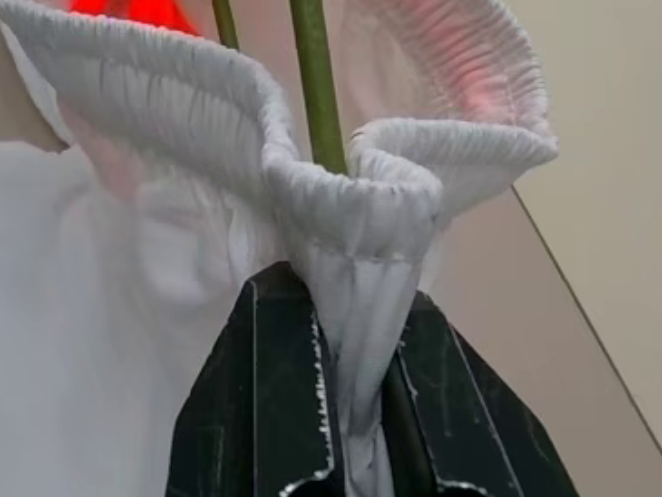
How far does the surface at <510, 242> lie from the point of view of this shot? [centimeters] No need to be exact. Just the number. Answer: 33
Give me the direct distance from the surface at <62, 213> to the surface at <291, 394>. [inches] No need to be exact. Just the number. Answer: 8
